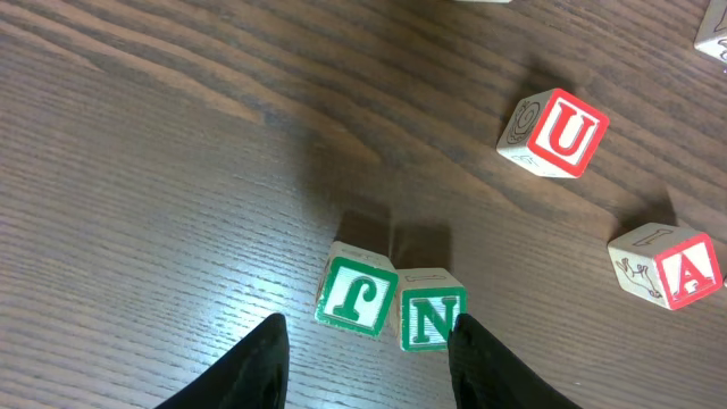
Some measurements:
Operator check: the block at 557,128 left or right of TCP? right
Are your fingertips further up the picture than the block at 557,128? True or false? False.
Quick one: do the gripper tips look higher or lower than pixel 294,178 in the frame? In the frame, the gripper tips appear lower than pixel 294,178.
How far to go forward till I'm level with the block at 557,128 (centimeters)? Around 8.8cm forward.
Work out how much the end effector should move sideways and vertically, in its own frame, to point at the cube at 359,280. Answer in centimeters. Shift 0.2cm left and 2.5cm down.
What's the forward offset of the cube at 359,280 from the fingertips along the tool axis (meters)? Roughly 0.056m ahead of the tips.
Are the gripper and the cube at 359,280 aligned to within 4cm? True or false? true
